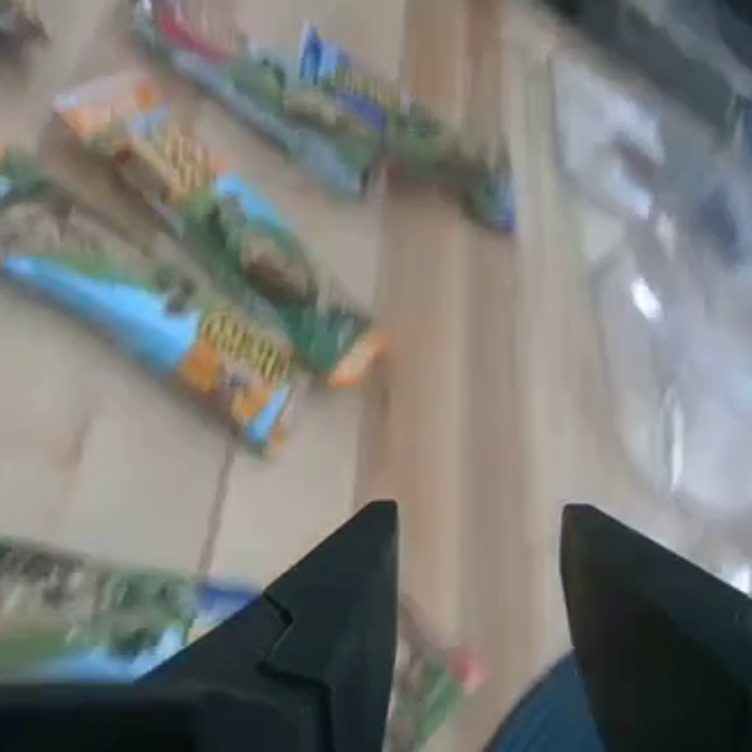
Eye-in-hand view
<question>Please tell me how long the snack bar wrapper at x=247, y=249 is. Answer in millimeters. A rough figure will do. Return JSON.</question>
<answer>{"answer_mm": 141}</answer>
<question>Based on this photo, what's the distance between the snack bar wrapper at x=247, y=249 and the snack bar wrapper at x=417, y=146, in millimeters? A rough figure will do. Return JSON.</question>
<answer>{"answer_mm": 133}</answer>
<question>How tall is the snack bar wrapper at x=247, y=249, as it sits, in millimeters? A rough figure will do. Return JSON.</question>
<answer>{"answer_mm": 18}</answer>
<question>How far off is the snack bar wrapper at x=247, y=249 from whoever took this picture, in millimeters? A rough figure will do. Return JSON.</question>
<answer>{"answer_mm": 263}</answer>
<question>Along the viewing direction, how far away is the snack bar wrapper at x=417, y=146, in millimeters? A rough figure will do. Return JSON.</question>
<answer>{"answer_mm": 358}</answer>
